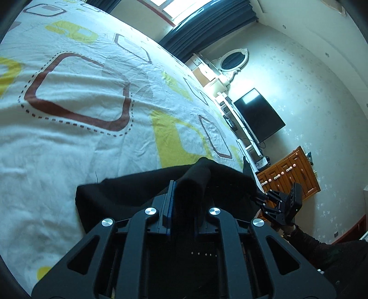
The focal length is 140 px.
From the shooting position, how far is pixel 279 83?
1883 mm

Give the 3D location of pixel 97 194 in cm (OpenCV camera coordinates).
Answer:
(-9.1, 4.8, 12.2)

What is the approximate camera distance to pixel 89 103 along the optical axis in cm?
17.9

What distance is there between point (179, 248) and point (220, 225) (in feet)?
0.359

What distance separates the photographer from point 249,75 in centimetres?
227.0

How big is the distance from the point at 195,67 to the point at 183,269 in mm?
3106

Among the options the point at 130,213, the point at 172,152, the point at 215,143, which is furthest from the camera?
the point at 215,143

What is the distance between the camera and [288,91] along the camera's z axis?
69.59 inches

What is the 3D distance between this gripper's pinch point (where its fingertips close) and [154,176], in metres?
0.065

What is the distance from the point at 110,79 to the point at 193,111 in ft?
1.249

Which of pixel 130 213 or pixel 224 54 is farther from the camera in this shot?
pixel 224 54

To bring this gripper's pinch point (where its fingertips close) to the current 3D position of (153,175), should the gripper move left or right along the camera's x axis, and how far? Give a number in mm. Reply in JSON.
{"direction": "left", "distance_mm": 41}

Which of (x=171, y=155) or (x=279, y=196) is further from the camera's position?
(x=279, y=196)

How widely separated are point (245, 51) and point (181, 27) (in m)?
1.437

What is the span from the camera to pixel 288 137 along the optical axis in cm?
173.1

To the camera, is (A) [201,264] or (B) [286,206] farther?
(B) [286,206]

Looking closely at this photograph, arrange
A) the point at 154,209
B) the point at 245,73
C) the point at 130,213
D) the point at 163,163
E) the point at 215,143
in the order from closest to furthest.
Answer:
1. the point at 154,209
2. the point at 130,213
3. the point at 163,163
4. the point at 215,143
5. the point at 245,73

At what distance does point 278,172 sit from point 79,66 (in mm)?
1926

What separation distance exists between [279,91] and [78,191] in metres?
2.690

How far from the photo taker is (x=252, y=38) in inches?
88.52

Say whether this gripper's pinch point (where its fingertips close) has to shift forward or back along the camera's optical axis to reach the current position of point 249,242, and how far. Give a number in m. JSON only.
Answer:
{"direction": "back", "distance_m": 0.073}

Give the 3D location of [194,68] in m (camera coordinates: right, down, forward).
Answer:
(0.226, -1.693, 2.626)

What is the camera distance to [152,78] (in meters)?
0.450

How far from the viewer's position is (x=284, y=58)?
178.9cm

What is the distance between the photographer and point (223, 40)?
266.8 centimetres

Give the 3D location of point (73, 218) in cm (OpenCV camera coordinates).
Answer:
(-10.5, 6.6, 9.1)

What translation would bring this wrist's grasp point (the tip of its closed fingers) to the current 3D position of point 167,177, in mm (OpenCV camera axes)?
(-23, 6, 62)
